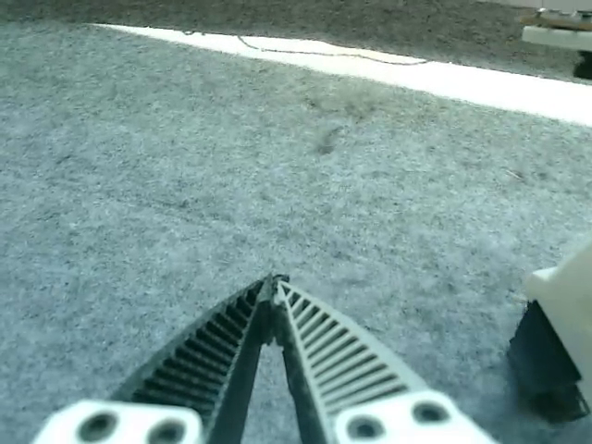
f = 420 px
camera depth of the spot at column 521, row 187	9.9 in.
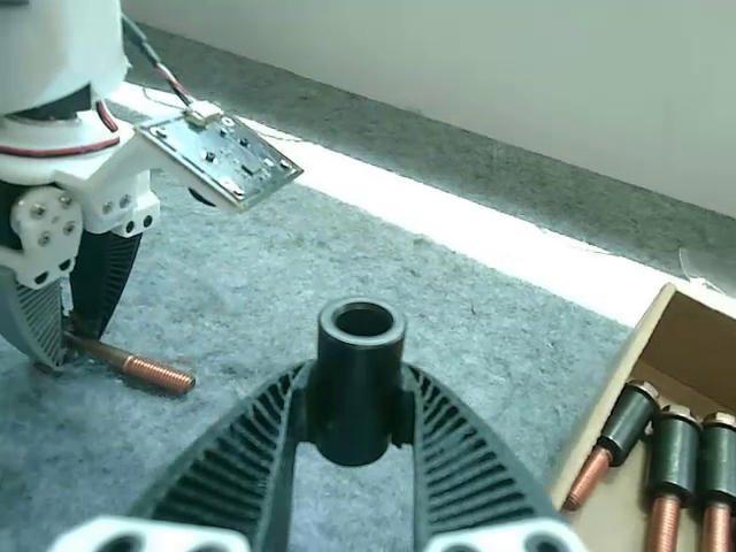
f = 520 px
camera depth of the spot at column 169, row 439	8.5 in.
